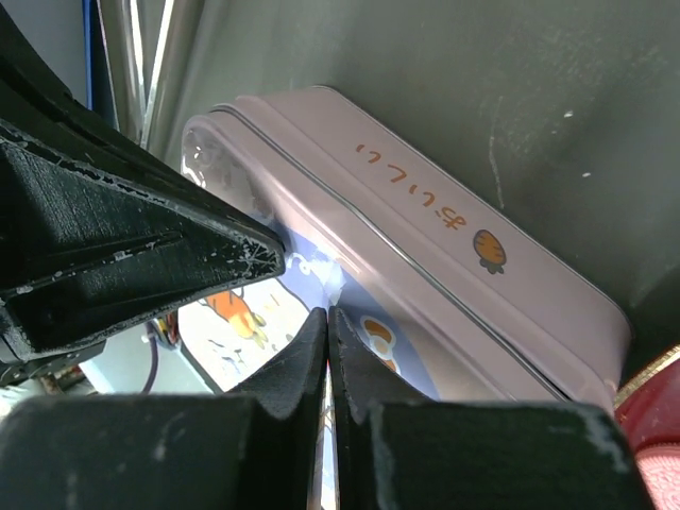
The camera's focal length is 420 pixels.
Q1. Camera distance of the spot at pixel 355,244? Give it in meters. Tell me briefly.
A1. 0.13 metres from the camera.

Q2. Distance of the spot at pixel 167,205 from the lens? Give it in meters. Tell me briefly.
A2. Depth: 0.12 metres.

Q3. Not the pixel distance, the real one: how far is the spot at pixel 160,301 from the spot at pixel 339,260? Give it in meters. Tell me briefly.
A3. Straight line: 0.06 metres.

